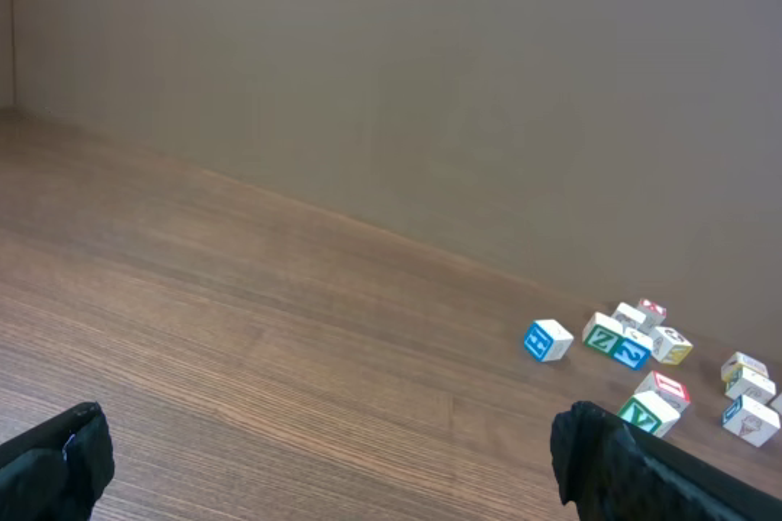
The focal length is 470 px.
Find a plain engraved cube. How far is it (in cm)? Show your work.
Location: (749, 420)
Edges: (742, 436), (761, 404)
Size in the image = √((761 - 742)² + (436 - 404)²) = 37 px
Actual size ≈ 3.6 cm
Distance from the camera = focal length · actual size / size in the image = 470 · 3.6 / 37 = 45.7 cm
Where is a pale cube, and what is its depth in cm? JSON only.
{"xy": [665, 385], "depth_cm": 43.4}
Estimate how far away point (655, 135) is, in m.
0.527
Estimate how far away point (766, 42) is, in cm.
47.0
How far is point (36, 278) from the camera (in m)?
0.367
